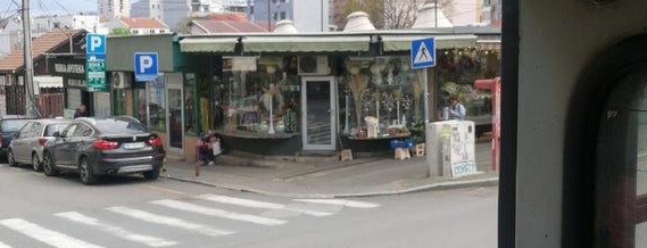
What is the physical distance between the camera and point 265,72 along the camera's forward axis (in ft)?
66.5

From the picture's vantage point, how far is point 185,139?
76.2 ft

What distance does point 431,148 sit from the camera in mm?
15994

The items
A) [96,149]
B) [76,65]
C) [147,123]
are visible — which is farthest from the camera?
[76,65]

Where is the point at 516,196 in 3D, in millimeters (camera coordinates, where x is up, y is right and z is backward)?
(-204, 546, -2085)

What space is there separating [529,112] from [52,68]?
3254 cm

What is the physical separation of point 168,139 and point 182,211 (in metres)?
10.7

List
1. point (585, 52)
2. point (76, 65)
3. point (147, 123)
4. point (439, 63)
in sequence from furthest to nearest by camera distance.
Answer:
point (76, 65)
point (147, 123)
point (439, 63)
point (585, 52)

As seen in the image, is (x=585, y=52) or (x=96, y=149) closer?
(x=585, y=52)

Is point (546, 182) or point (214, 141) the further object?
point (214, 141)

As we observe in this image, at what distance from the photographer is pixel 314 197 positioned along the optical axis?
1509 cm

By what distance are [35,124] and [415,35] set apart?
12.0 meters

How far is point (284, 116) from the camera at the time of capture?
66.0 ft

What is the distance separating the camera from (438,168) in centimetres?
1605

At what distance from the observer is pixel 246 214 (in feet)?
43.7

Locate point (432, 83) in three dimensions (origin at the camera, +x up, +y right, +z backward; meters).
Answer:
(1.13, 3.07, -20.83)

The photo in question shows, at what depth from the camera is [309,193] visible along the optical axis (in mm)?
15356

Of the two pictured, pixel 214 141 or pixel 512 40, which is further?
pixel 214 141

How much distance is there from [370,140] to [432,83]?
270 cm

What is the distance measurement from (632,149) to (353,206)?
39.2ft

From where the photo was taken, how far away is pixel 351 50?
18.6 meters

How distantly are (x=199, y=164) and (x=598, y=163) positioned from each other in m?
18.3

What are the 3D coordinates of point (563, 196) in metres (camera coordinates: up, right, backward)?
(-0.19, 0.65, -1.99)
